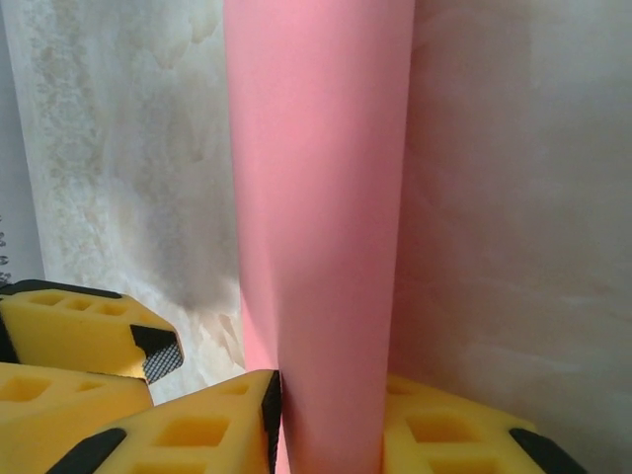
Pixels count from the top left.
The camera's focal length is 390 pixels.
Can you tell me which is farther away, the paper near (326,197) or pixel (67,265)? Pixel (67,265)
What's the z-distance of pixel (391,348) from the camera, in cm? 9.9 centimeters
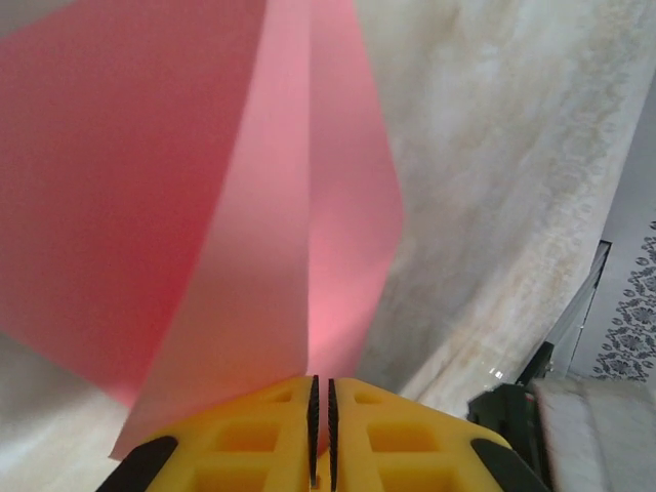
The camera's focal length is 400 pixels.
Can you tell me which is farther away, the sheet near (246,256) or pixel (380,358)? Pixel (380,358)
What's the z-distance of pixel (159,121) from the camera, in cm? 7.8 centimeters
